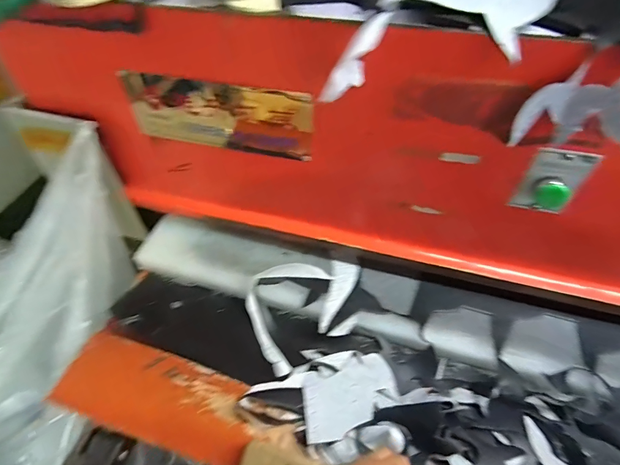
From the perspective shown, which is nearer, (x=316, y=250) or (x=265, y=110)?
(x=265, y=110)

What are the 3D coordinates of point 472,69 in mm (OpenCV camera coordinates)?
(160, -161, 364)

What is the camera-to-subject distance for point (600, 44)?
33.2 cm

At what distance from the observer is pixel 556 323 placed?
22.16 inches

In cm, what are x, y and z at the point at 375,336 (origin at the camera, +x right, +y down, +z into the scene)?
(10.3, 16.5, 57.8)

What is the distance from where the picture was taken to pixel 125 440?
19.58 inches

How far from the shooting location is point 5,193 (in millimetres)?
891

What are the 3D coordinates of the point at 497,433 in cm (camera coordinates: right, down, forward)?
(24.0, 25.9, 47.7)

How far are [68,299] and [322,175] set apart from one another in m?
0.465

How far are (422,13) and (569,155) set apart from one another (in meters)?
0.218

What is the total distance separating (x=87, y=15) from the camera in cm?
41.5

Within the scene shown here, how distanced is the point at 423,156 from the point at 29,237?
2.004 feet

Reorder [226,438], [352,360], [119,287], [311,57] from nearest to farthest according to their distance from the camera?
[311,57]
[226,438]
[352,360]
[119,287]

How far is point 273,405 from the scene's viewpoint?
19.19 inches

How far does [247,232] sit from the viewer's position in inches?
26.13

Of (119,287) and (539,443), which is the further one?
(119,287)

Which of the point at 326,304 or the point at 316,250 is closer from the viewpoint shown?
the point at 326,304

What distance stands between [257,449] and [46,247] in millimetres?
449

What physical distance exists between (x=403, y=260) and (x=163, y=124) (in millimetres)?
428

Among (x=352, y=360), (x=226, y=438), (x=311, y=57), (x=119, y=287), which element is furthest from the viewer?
(x=119, y=287)

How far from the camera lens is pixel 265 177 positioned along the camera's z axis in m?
0.641

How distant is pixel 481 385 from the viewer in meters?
0.511

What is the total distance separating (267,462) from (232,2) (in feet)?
1.737
